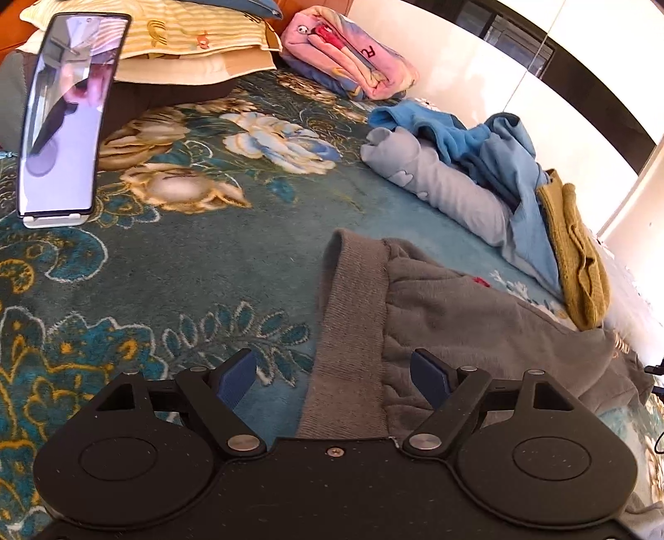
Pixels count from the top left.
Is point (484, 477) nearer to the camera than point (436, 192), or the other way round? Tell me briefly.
Point (484, 477), I think.

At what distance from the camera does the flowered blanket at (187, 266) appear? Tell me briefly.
The camera is 20.3 centimetres from the flowered blanket at (187, 266).

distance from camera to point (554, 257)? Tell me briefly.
41.5 centimetres.

